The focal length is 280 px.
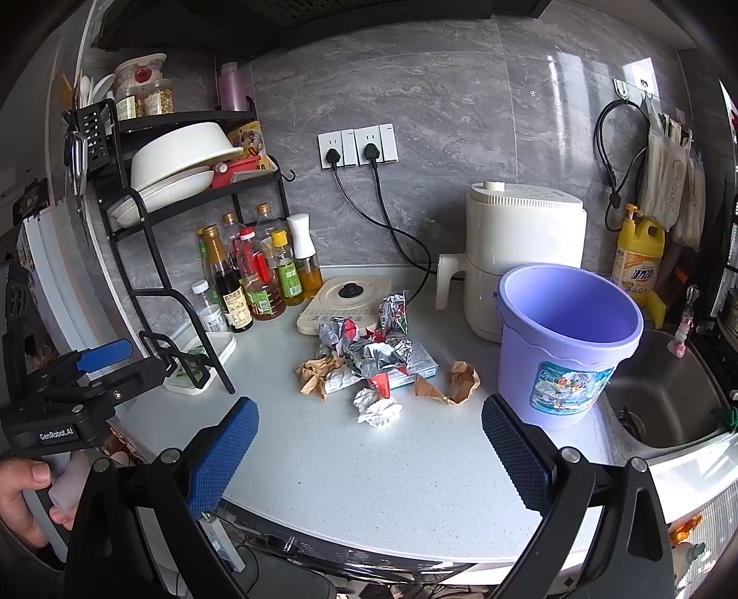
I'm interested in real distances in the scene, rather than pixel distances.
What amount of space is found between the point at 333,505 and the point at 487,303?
37.1cm

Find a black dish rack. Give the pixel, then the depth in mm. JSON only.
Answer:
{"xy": [152, 212], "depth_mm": 299}

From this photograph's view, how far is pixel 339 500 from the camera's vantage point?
0.909ft

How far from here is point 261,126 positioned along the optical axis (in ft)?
1.83

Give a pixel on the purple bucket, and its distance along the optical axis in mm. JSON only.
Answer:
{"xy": [569, 345], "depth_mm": 212}

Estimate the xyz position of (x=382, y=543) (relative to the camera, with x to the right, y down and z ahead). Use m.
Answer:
(0.014, 0.238, 0.226)

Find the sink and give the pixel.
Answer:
(664, 405)

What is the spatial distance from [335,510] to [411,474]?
0.327ft

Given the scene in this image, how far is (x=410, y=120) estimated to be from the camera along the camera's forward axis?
493 mm

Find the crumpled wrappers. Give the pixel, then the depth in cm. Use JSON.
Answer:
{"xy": [369, 359], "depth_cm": 34.1}

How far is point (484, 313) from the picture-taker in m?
0.45

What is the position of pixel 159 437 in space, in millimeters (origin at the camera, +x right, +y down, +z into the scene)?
(-361, 210, 356)

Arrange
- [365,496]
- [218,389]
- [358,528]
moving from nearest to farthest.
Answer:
[358,528] → [365,496] → [218,389]

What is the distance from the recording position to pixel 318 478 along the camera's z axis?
304mm

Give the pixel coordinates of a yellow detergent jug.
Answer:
(639, 258)

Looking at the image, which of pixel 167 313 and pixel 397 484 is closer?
pixel 397 484

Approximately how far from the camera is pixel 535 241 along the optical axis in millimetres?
347

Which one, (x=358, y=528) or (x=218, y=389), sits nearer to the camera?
(x=358, y=528)

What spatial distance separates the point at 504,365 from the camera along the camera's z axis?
33.7 centimetres

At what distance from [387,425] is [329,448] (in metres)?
0.08

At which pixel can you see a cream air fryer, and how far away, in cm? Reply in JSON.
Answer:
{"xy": [521, 258], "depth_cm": 36.6}

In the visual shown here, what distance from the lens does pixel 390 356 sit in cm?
36.8

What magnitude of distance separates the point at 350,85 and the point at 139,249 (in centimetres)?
56.5
